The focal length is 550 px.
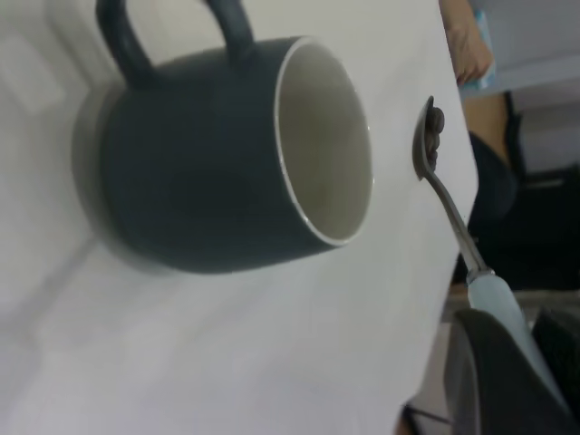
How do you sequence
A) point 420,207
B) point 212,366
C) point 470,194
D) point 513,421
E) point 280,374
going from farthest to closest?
1. point 470,194
2. point 420,207
3. point 280,374
4. point 212,366
5. point 513,421

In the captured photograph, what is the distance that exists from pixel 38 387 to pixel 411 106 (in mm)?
482

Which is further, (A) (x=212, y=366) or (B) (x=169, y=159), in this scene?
(A) (x=212, y=366)

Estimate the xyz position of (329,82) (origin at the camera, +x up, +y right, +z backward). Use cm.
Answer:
(6.2, 1.4, -24.1)

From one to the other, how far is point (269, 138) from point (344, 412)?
0.273 metres

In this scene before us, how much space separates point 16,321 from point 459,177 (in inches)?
24.58

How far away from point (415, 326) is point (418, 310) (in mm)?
19

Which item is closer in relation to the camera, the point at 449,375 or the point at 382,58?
the point at 449,375

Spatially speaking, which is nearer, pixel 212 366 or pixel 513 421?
pixel 513 421

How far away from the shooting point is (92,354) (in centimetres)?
22.4

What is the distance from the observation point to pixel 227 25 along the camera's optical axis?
20.4 centimetres

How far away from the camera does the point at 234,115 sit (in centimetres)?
18.9

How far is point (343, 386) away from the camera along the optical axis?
40.2 cm

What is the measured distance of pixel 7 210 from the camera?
0.200 meters

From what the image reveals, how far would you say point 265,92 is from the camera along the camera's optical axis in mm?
187

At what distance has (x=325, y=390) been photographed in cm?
37.9

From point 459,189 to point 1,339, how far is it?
2.059 ft

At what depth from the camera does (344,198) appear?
0.802 ft

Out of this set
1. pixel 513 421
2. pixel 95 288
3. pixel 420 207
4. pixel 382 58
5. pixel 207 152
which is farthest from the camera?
pixel 420 207

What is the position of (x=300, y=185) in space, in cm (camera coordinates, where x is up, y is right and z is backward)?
(1.8, 0.2, -25.6)

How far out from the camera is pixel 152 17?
10.64 inches

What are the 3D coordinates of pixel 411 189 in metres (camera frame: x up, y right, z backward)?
(0.035, 0.119, -0.571)

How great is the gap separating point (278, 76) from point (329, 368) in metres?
0.249
